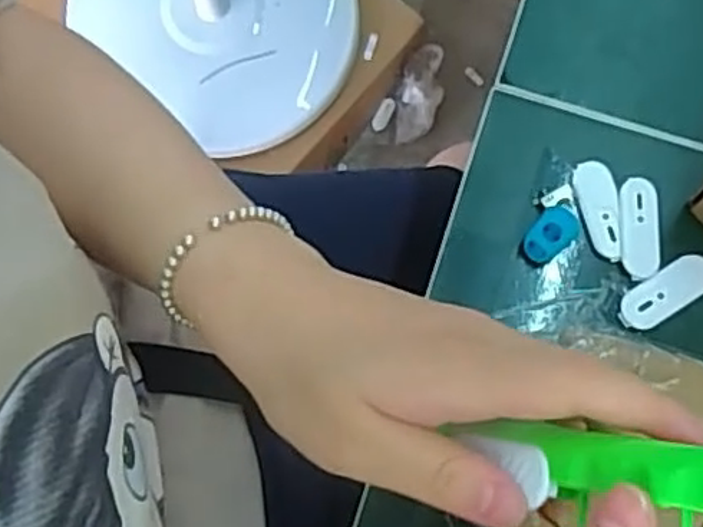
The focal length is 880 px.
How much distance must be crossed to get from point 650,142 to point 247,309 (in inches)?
9.24

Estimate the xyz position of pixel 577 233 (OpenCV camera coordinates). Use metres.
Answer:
(0.109, -0.014, 0.420)

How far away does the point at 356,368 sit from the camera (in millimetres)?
275

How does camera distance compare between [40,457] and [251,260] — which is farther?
[251,260]

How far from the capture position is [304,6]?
112.6cm

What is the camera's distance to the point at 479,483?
261 millimetres

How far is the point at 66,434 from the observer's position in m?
0.27

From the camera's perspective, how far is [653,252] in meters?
0.42

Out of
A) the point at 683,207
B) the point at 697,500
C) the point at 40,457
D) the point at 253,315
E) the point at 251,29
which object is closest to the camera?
the point at 697,500

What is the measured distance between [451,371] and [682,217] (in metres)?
0.22

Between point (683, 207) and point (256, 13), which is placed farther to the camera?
point (256, 13)

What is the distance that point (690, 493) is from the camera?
0.716 feet

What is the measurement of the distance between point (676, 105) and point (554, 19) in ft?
0.25

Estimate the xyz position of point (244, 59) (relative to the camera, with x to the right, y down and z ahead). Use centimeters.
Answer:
(-13.5, -25.8, 112.0)

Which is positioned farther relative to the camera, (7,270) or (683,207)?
(683,207)

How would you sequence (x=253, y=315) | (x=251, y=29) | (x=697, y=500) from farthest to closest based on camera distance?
(x=251, y=29)
(x=253, y=315)
(x=697, y=500)

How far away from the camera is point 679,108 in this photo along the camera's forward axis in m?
0.43

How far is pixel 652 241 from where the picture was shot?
41.9 cm

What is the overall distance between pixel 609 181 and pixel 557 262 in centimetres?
4.7

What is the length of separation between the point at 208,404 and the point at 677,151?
26.4cm

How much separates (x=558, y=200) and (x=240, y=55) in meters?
0.77

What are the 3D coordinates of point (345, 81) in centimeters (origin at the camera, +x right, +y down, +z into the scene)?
(-0.8, -23.8, 114.9)

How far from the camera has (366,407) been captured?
270 millimetres
